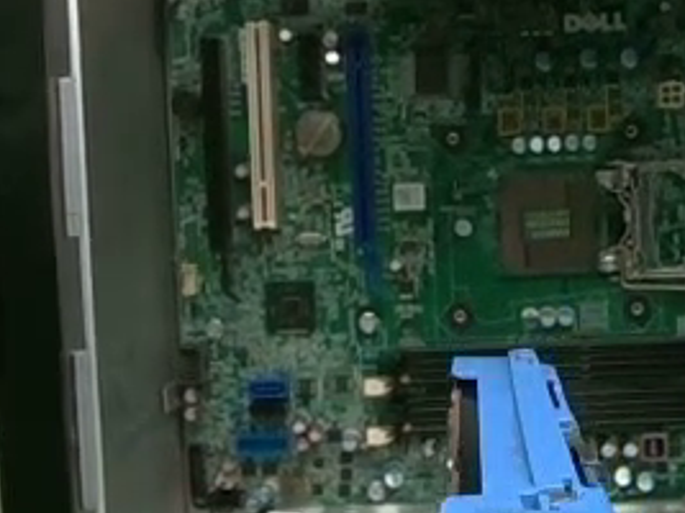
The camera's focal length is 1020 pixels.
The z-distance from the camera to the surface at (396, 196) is 43 cm.
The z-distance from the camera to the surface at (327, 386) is 44 cm.
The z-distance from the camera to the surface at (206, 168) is 43 cm.
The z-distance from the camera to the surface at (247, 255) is 44 cm.
